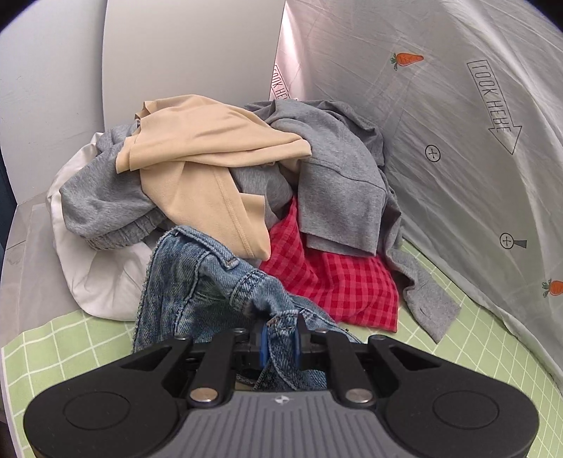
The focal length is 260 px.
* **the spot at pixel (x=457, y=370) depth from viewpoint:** 6.1 centimetres.
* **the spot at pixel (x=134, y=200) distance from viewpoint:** 22.5 centimetres.
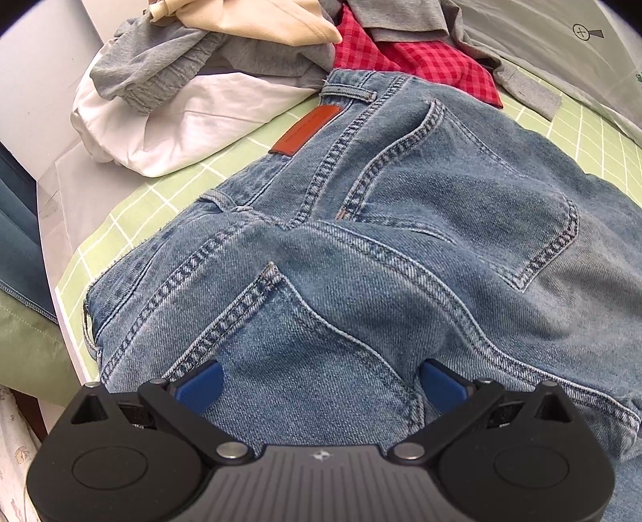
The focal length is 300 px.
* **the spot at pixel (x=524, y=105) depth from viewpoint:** 22.1 centimetres.
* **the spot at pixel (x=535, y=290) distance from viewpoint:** 14.0 centimetres.
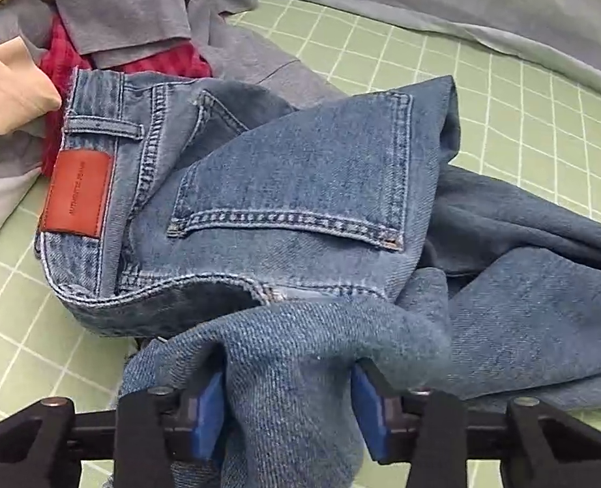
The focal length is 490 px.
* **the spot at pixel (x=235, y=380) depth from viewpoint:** 12.9 centimetres.
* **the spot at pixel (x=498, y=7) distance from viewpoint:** 45.4 centimetres.
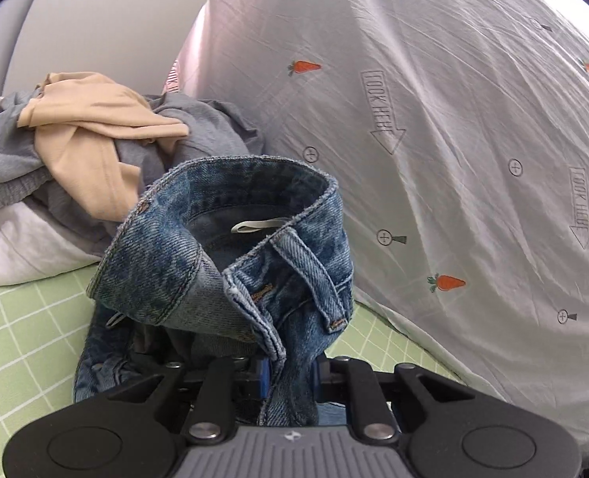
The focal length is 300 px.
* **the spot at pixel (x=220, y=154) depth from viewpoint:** 35.2 centimetres.
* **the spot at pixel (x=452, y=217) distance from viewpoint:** 42.2 centimetres.
